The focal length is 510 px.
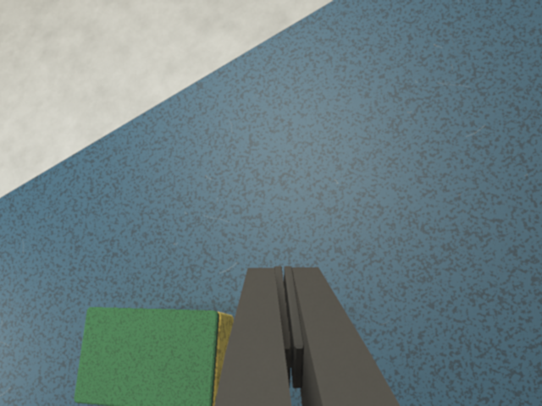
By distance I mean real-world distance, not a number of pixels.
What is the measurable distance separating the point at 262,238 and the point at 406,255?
4.17 inches

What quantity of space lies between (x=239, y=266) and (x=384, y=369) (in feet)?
0.414

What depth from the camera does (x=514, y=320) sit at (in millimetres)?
327

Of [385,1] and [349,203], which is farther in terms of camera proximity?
[385,1]

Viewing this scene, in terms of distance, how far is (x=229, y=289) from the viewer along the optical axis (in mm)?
379

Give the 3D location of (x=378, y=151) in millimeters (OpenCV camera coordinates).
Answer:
(81, -39, 382)

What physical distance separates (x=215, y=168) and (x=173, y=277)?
9.4 centimetres

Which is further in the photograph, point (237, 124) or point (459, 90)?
point (237, 124)

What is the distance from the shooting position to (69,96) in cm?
126.8

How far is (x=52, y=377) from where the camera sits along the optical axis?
0.393m

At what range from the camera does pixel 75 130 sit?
1.231 meters

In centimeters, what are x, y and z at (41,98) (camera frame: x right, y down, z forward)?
(-58.9, -26.8, 128.8)

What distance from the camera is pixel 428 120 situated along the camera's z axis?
1.246 feet

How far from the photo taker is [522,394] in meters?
0.314

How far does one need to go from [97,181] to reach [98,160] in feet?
0.065

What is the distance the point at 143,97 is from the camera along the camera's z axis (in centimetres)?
121.0

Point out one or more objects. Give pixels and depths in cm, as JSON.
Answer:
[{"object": "sponge", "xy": [152, 357], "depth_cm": 33.8}]
